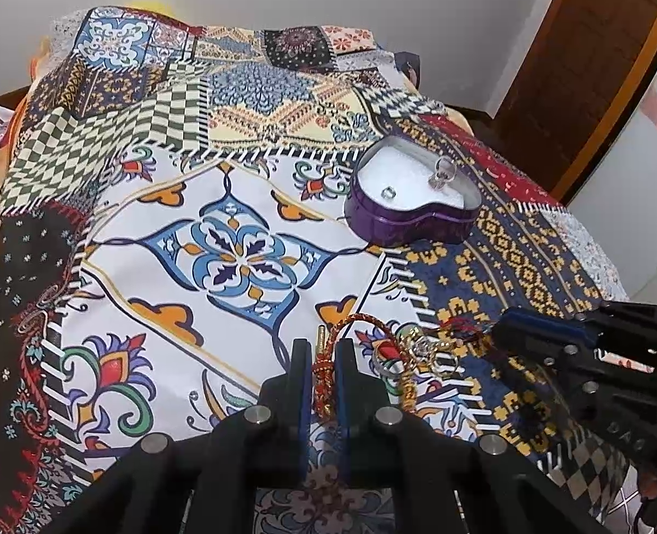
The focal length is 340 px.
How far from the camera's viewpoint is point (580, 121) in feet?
4.28

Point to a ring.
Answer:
(389, 193)

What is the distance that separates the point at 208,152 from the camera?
0.795 ft

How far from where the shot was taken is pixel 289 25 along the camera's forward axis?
1165 mm

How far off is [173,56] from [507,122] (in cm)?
206.3

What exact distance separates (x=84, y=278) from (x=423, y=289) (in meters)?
0.20

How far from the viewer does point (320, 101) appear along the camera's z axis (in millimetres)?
318

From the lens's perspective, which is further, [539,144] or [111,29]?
[539,144]

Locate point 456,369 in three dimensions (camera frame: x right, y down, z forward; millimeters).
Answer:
(74, 59, 177)

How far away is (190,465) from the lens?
62mm

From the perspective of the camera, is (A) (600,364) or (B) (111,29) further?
(B) (111,29)

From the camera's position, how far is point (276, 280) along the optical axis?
0.18 meters

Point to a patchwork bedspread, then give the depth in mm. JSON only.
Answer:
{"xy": [226, 262], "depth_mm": 183}

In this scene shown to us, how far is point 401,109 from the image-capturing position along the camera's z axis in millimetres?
399

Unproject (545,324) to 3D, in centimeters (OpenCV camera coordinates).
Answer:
(11.4, 3.0, 14.8)

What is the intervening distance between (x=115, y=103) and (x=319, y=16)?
122.5 centimetres

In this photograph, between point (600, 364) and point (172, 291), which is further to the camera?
point (172, 291)

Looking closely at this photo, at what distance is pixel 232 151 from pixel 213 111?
6.4 cm

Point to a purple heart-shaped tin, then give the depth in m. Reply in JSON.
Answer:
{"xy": [412, 207], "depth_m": 0.211}

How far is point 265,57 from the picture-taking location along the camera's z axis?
614 millimetres
